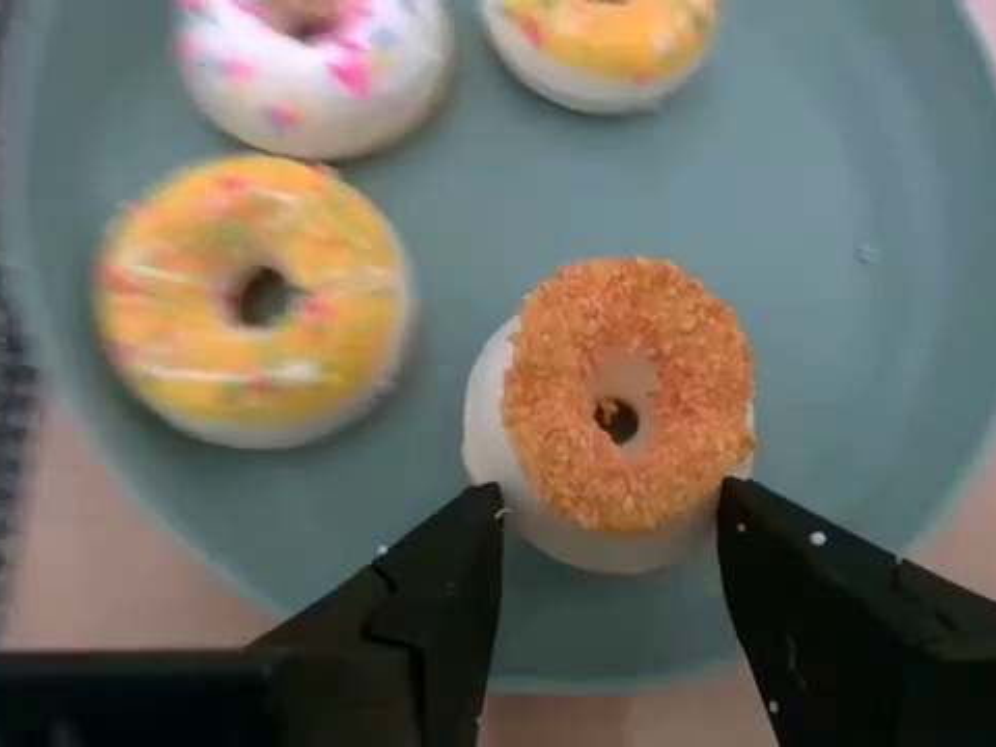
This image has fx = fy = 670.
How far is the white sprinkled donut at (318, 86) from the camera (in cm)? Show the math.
True size: about 4.8 cm
Opposite edges: (185, 79), (447, 79)
Apparent size = 447 - 185 = 262 px
Depth = focal length * true size / apparent size = 670 * 4.8 / 262 = 12.3 cm
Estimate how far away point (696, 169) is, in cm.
14.9
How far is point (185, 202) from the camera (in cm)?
11.0
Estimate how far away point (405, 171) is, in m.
0.14
